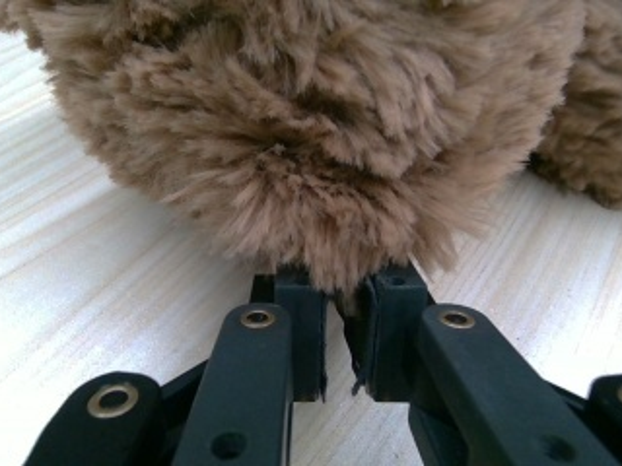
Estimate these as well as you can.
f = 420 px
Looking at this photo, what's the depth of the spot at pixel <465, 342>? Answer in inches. Roughly 2.6 in
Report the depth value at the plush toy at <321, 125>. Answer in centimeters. Roughly 7.4 cm
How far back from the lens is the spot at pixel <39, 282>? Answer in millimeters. Roughly 125 mm
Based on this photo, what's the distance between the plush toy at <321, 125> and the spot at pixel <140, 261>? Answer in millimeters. Roughly 88 mm
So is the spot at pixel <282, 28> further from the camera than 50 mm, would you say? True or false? True
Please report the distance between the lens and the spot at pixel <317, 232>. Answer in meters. Roughly 0.081 m
